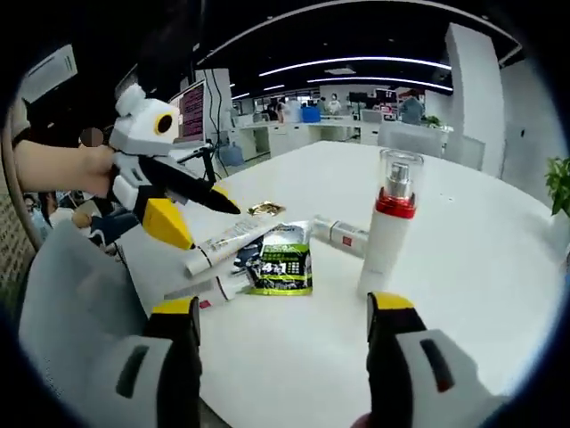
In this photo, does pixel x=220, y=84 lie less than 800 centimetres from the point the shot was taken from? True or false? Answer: True
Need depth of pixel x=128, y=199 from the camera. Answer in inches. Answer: That's 4.6 inches.
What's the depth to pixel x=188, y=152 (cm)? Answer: Roughly 53.4 centimetres.
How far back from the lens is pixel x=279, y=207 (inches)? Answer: Roughly 16.3 inches from the viewpoint.
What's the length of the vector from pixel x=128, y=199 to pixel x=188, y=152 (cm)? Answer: 49.4 centimetres or so.
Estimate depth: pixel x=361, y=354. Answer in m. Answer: Its depth is about 0.135 metres.
